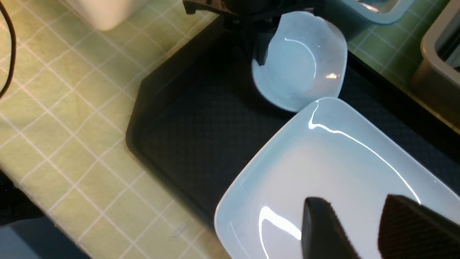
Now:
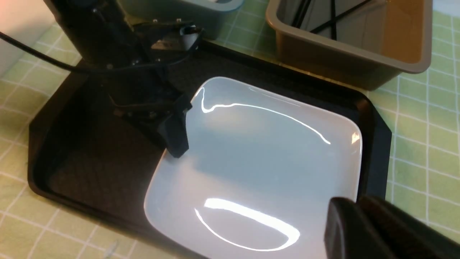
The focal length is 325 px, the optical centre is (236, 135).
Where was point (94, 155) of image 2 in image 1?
[190, 130]
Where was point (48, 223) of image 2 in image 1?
[132, 182]
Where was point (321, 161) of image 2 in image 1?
hidden
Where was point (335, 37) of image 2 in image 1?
out of view
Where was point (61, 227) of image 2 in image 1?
[142, 190]
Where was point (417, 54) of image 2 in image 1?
out of view
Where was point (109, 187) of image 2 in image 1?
[195, 168]
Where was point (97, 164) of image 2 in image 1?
[190, 140]
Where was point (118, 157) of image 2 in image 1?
[211, 140]
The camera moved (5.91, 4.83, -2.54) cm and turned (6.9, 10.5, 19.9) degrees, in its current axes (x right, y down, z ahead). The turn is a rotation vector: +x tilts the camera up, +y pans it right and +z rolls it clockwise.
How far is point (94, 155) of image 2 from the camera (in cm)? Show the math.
Same point in image 1: (190, 130)
Lens distortion: small
With the camera's turn undone = (190, 130) rotated by (-6.9, -10.5, -19.9) degrees = (135, 197)
Disparity in y = 197 − 155 = 42 px
Pixels from centre = 197 − 135 = 62 px
Depth = (focal length × move down − pixels from centre × move ahead) / disparity = (325 × 4.83 − 62 × (-2.54)) / 42 = (1569.75 − (-157.48)) / 42 = 1727.23 / 42 = 41.1 cm
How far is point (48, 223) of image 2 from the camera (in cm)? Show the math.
Same point in image 1: (132, 182)
Lens distortion: small
With the camera's turn undone = (132, 182) rotated by (-6.9, -10.5, -19.9) degrees = (91, 275)
Disparity in y = 275 − 223 = 52 px
Pixels from centre = 275 − 135 = 140 px
Depth = (focal length × move down − pixels from centre × move ahead) / disparity = (325 × 4.83 − 140 × (-2.54)) / 52 = (1569.75 − (-355.6)) / 52 = 1925.35 / 52 = 37.0 cm
